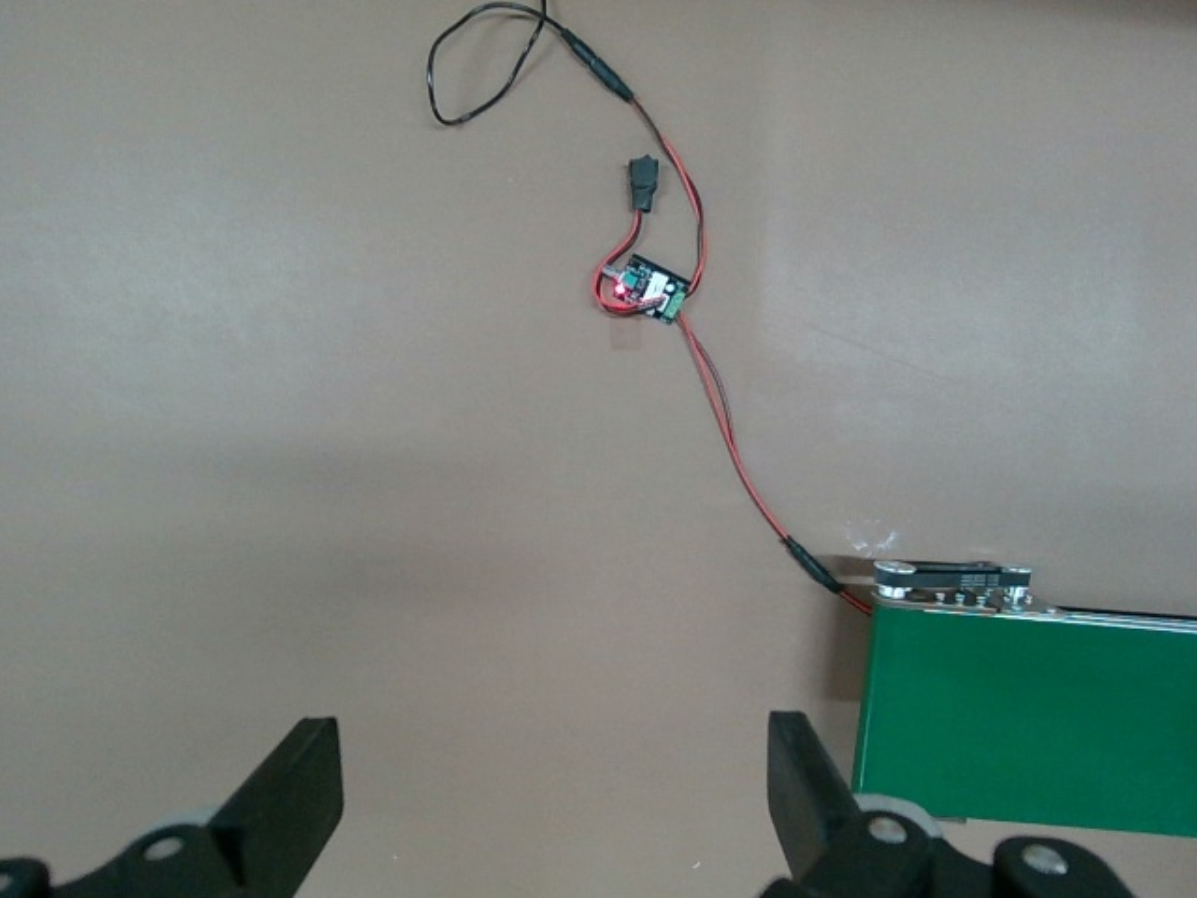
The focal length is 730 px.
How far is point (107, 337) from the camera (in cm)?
55.9
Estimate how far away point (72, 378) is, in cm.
56.3
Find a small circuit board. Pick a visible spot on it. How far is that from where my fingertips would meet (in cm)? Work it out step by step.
Where the fingertips would meet: at (558, 731), depth ≈ 16.4 cm
Small circuit board: at (642, 281), depth ≈ 53.5 cm
Ahead = object depth - fingertip depth = 53.5 - 16.4 = 37.1 cm
Right of the fingertips ≈ 3.8 cm
Down from the fingertips ≈ -19.2 cm
Total distance = sqrt(ahead^2 + right^2 + down^2) = sqrt(37.1^2 + 3.8^2 + (-19.2)^2) = 41.9 cm
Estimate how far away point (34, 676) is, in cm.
58.9
